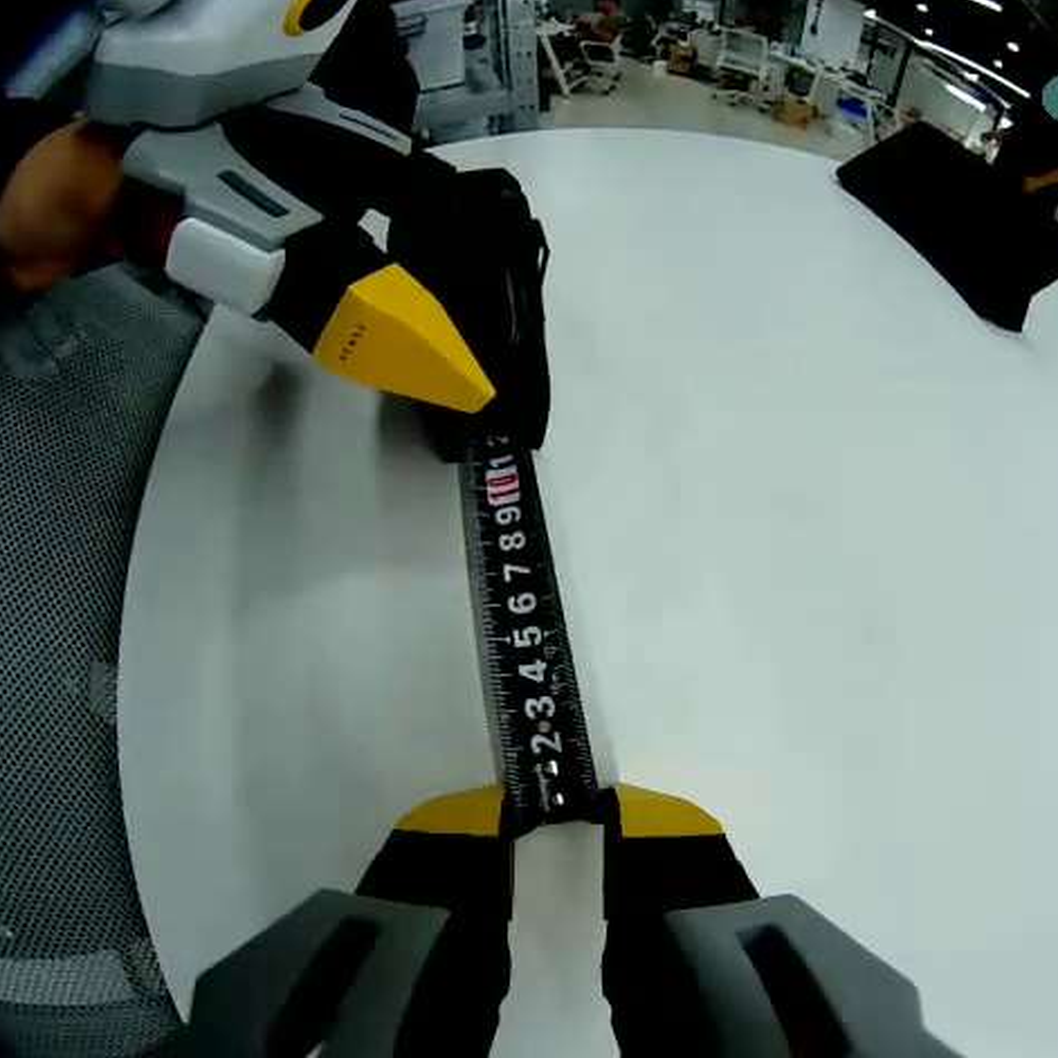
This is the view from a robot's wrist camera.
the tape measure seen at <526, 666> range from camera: 11.9cm
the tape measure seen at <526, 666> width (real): 2.3cm
